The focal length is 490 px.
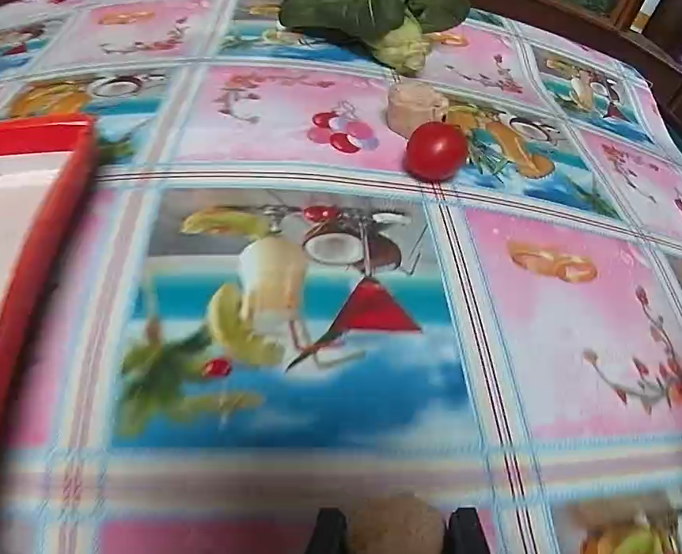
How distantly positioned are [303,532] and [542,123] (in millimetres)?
342

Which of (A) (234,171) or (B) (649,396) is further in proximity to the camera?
(A) (234,171)

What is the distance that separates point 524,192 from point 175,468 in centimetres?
22.9

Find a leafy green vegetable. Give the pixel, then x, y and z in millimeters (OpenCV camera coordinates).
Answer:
[378, 7], at (21, -205, 324)

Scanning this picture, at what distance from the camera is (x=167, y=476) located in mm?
128

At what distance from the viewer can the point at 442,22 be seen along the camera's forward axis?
0.366 metres

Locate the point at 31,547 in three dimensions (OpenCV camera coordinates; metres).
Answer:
(-0.093, 0.070, 0.104)

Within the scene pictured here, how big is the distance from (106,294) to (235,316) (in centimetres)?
5.1

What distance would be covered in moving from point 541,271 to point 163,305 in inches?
6.56

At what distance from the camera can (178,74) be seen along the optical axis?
11.76 inches

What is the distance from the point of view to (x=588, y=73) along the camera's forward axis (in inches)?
17.52

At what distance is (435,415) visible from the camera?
15.5 cm

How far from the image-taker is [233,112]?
268 mm

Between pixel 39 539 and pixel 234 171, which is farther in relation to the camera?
pixel 234 171

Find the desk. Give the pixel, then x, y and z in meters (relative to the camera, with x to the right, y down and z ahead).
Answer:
[560,358], at (0.090, 0.031, 0.184)

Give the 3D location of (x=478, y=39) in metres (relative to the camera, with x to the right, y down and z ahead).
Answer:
(0.123, -0.239, 0.424)

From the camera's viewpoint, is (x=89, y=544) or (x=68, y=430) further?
(x=68, y=430)

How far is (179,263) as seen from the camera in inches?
7.23

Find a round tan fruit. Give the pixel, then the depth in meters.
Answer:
[395, 545], 0.093 meters

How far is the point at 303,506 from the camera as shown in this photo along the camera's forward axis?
128 mm

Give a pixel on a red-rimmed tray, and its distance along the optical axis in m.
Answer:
(31,294), 0.142 m
